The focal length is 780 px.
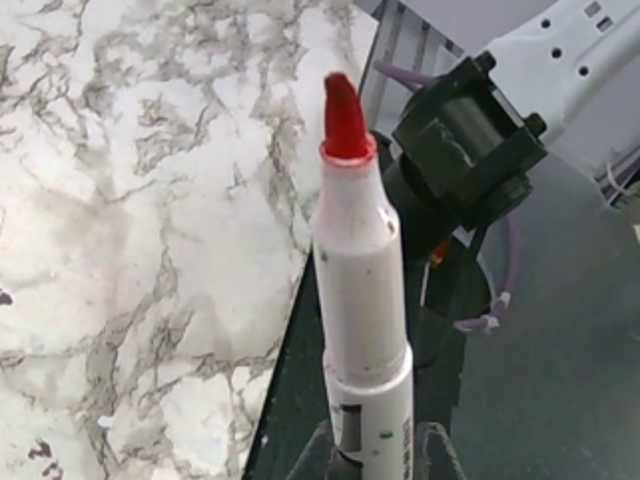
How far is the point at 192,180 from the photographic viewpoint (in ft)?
1.657

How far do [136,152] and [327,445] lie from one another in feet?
1.302

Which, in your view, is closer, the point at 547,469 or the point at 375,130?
the point at 547,469

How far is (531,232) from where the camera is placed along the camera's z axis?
693 mm

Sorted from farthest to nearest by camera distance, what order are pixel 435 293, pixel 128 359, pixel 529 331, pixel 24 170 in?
pixel 529 331, pixel 435 293, pixel 24 170, pixel 128 359

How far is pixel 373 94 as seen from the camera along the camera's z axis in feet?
2.209

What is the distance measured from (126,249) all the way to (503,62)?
0.235 metres

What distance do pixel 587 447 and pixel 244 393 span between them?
28.4 cm

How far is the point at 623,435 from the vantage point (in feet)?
1.950

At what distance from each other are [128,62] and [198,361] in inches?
8.46

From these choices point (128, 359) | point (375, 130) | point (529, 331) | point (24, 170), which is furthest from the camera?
point (375, 130)

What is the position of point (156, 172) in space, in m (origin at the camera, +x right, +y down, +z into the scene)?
(-0.096, -0.039, 0.494)

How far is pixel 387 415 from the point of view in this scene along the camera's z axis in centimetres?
9.2

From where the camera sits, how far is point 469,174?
1.508 ft

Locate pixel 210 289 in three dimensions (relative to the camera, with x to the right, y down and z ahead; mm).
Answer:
(-62, 30, 461)

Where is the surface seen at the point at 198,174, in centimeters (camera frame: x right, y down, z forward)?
(-7.4, -4.0, 51.2)

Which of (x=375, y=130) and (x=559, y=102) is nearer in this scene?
(x=559, y=102)

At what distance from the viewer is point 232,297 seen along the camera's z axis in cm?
46.6

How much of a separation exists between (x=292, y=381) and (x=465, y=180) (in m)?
0.155

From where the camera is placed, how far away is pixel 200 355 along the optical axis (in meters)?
0.431

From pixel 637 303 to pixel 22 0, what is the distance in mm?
564

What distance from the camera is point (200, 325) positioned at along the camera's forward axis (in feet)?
1.454

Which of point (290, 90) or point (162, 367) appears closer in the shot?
point (162, 367)
